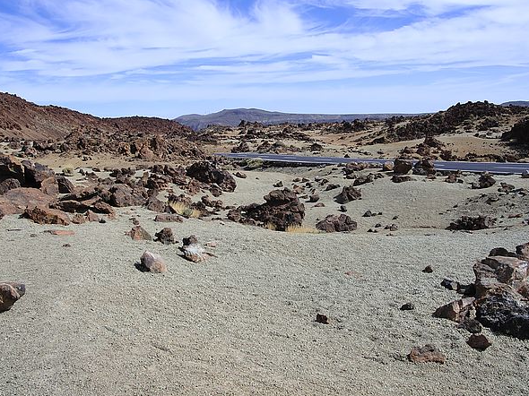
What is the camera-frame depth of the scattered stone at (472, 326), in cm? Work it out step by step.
Opposite edges: (458, 324), (482, 327)
Physical span across the view ≈ 31.4 cm
Span in pixels = √((482 - 458)² + (327 - 324)²) = 24 px
Focal length ≈ 530 px
Depth = focal length × physical span / span in pixels = 530 × 31.4 / 24 = 693.4 cm
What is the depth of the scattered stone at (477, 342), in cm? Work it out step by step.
Opposite edges: (466, 342), (492, 342)
Physical span across the view ≈ 31.4 cm
Span in pixels = 492 - 466 = 26 px
Depth = focal length × physical span / span in pixels = 530 × 31.4 / 26 = 640.1 cm
